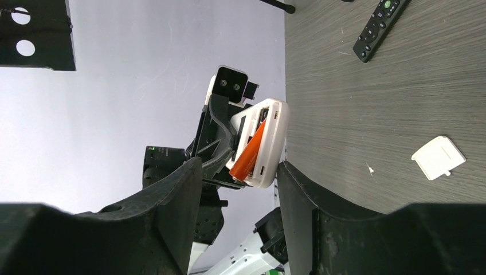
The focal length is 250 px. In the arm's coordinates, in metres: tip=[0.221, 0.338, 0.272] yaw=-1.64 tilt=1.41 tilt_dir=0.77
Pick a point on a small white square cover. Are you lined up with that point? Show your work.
Small white square cover: at (439, 156)
Going straight down, the gripper lands at: (239, 166)
Error right in the image ≈ -0.077 m, after correcting for the viewing angle (in raw pixels, the point is right of the landing spot)
Error up in the image ≈ -0.025 m, after correcting for the viewing angle (in raw pixels, the point is above the landing spot)
Image right, in the arm's axes = (cos(yaw), sin(yaw)) = (cos(-1.64), sin(-1.64)) = (-0.069, -0.998)
Image up, in the arm's axes = (-sin(yaw), cos(yaw)) = (0.998, -0.069)
Move = error right × image right + error up × image up = -0.077 × (-0.069, -0.998) + (-0.025) × (0.998, -0.069) = (-0.020, 0.079) m
Goal = tip + move = (0.221, 0.338) + (-0.020, 0.079) = (0.201, 0.417) m
Distance to move = √((-0.020)² + 0.079²) = 0.081 m
Lined up (within 0.02 m)? 0.081 ≥ 0.02, so no
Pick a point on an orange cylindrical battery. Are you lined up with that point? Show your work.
Orange cylindrical battery: at (250, 153)
Going straight down, the gripper lands at: (239, 166)
Error right in the image ≈ 0.004 m
Error up in the image ≈ 0.007 m
Image right, in the arm's axes = (cos(yaw), sin(yaw)) = (cos(-1.64), sin(-1.64)) = (-0.069, -0.998)
Image up, in the arm's axes = (-sin(yaw), cos(yaw)) = (0.998, -0.069)
Move = error right × image right + error up × image up = 0.004 × (-0.069, -0.998) + 0.007 × (0.998, -0.069) = (0.007, -0.004) m
Goal = tip + move = (0.221, 0.338) + (0.007, -0.004) = (0.228, 0.334) m
Distance to move = √(0.007² + (-0.004)²) = 0.008 m
Lined up (within 0.02 m)? 0.008 < 0.02, so yes
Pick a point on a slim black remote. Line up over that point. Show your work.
Slim black remote: at (381, 28)
Going straight down, the gripper lands at: (239, 166)
Error right in the image ≈ -0.166 m, after correcting for the viewing angle (in raw pixels, the point is right of the landing spot)
Error up in the image ≈ 0.136 m
Image right, in the arm's axes = (cos(yaw), sin(yaw)) = (cos(-1.64), sin(-1.64)) = (-0.069, -0.998)
Image up, in the arm's axes = (-sin(yaw), cos(yaw)) = (0.998, -0.069)
Move = error right × image right + error up × image up = -0.166 × (-0.069, -0.998) + 0.136 × (0.998, -0.069) = (0.147, 0.156) m
Goal = tip + move = (0.221, 0.338) + (0.147, 0.156) = (0.368, 0.494) m
Distance to move = √(0.147² + 0.156²) = 0.214 m
Already lined up (within 0.02 m)? 0.214 ≥ 0.02, so no
